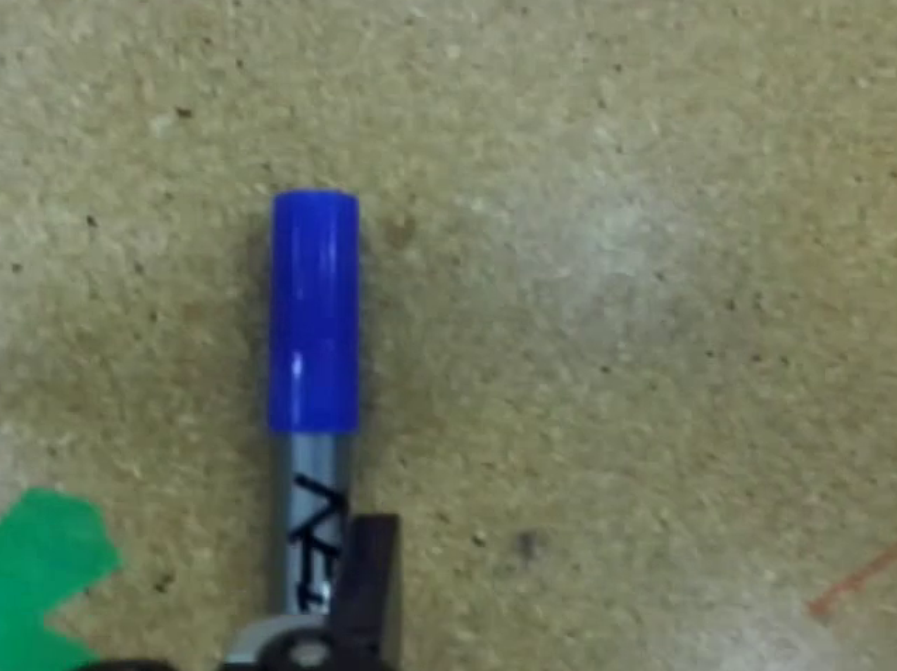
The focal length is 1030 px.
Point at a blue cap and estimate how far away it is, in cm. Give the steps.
Pixel: (316, 214)
Endpoints: (313, 192), (313, 432)
Size in the image = 432 − 192 = 240 px
Physical size ≈ 4.4 cm
Depth = focal length × physical size / size in the image = 1030 × 4.4 / 240 = 18.9 cm
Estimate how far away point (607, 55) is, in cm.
22.6
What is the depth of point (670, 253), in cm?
23.0
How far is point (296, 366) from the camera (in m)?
0.19
